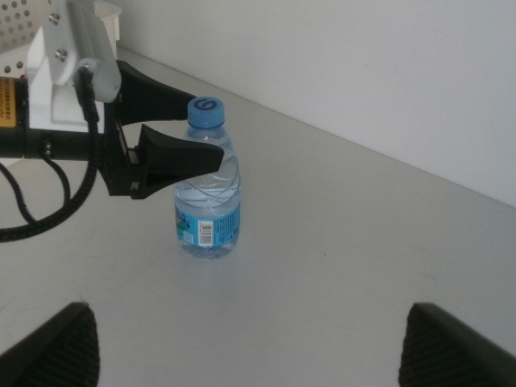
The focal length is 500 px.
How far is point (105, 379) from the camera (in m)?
0.41
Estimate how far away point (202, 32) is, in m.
0.78
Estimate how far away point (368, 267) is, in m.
0.52
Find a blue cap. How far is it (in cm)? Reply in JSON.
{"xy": [206, 107], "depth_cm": 42.7}
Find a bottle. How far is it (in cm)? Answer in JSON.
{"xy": [208, 195], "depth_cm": 45.8}
